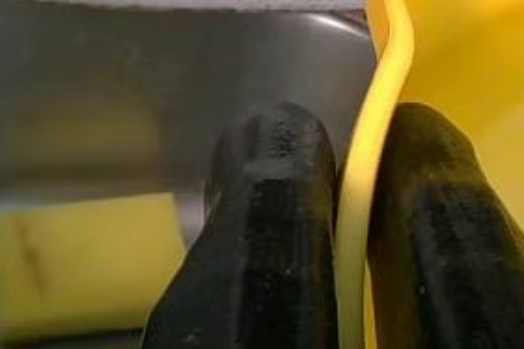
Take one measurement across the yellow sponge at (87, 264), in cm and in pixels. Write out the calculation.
Actual span ≈ 6.6 cm
Edges: (81, 204), (95, 332)
Span in pixels = √((95 - 81)² + (332 - 204)²) = 129 px
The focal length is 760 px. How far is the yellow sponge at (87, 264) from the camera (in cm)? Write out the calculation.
Distance = focal length · actual span / span in pixels = 760 · 6.6 / 129 = 38.9 cm
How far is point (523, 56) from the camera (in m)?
0.141
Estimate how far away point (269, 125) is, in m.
0.086
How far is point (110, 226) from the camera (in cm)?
38.7
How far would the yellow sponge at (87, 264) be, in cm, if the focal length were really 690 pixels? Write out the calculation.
Distance = focal length · actual span / span in pixels = 690 · 6.6 / 129 = 35.3 cm
